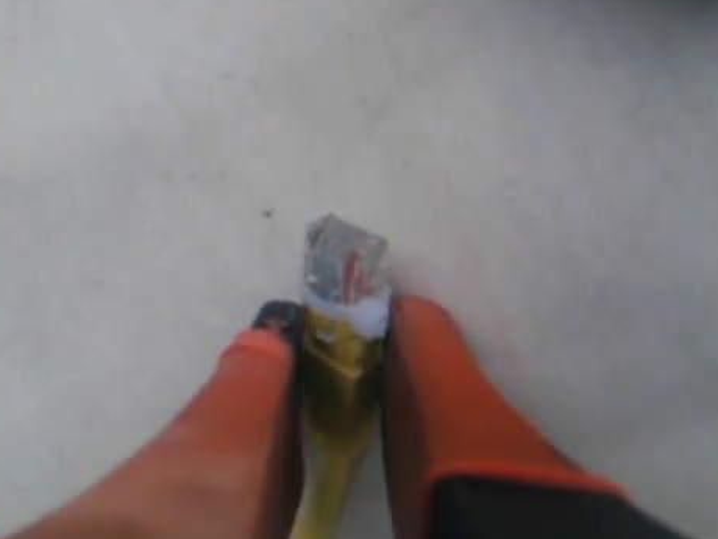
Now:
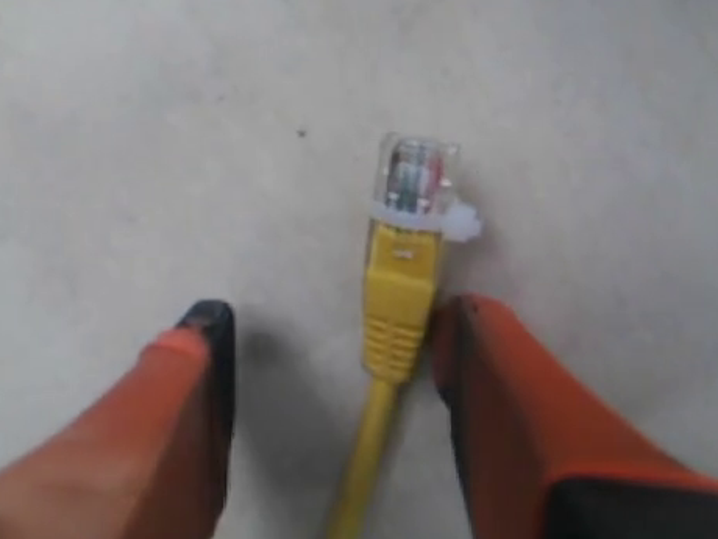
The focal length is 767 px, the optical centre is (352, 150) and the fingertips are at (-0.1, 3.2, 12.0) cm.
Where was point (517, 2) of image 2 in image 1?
[476, 101]
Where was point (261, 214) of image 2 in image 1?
[223, 287]
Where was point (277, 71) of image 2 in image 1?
[245, 152]
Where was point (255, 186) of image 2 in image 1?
[219, 260]
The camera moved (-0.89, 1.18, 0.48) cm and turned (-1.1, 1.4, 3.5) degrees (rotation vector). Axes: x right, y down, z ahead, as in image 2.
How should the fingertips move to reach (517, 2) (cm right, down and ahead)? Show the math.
Match in image 1: (476, 101)
Lens distortion: small
Corrected for the turn = (476, 101) rotated by (1.1, -1.4, -3.5) degrees = (453, 80)
Disparity in y = 80 - 2 = 78 px
Pixels from centre = 80 - 150 = -70 px
Depth = (focal length × move down - pixels from centre × move ahead) / disparity = (767 × 1.18 - (-70) × 0.48) / 78 = (905.06 - (-33.6)) / 78 = 938.66 / 78 = 12.0 cm
Right of the camera = (x - centre x) × depth / focal length = (517 - 352) × 12.0 / 767 = 2.6 cm
Down from the camera = (y - centre y) × depth / focal length = (2 - 150) × 12.0 / 767 = -2.3 cm
From the fingertips = (right, down, depth) - fingertips = (2.6, -2.3, 12.0) - (-0.1, 3.2, 12.0) = (2.7, -5.5, 0.0) cm
Would closing now pinch that exact spot? no
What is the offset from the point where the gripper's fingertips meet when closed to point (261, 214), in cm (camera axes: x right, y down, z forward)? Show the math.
Match in image 1: (223, 287)
Lens distortion: small
Corrected for the turn = (223, 287) rotated by (1.1, -1.4, -3.5) degrees = (212, 281)
Disparity in y = 281 - 214 = 67 px
Pixels from centre = 281 - 150 = 131 px
Depth = (focal length × move down - pixels from centre × move ahead) / disparity = (767 × 1.18 - 131 × 0.48) / 67 = (905.06 - 62.88) / 67 = 842.18 / 67 = 12.6 cm
Right of the camera = (x - centre x) × depth / focal length = (261 - 352) × 12.6 / 767 = -1.5 cm
Down from the camera = (y - centre y) × depth / focal length = (214 - 150) × 12.6 / 767 = 1.1 cm
From the fingertips = (right, down, depth) - fingertips = (-1.5, 1.1, 12.6) - (-0.1, 3.2, 12.0) = (-1.4, -2.1, 0.6) cm
Would closing now pinch that exact spot? maybe
